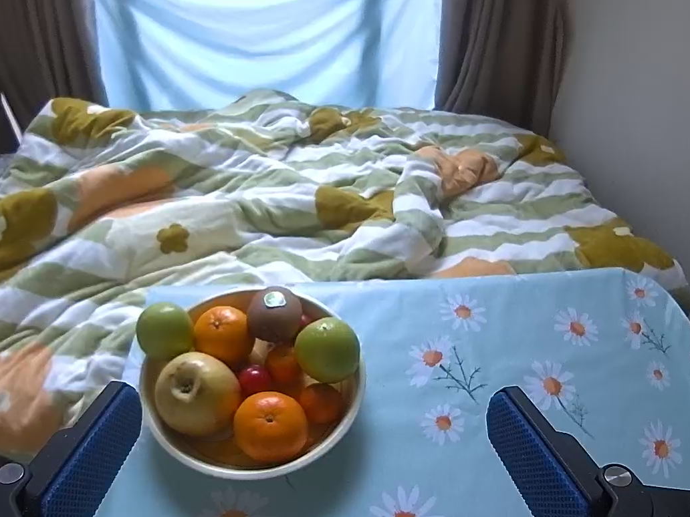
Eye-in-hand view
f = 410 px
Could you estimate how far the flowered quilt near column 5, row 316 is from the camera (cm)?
62.4 centimetres
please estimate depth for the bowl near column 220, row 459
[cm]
30.9 centimetres
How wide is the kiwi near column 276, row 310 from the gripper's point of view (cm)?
4.8 centimetres
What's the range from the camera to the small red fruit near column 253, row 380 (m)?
0.339 metres
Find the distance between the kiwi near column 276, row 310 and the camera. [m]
0.360 metres
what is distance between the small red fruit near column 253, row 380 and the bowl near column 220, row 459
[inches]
2.9 inches
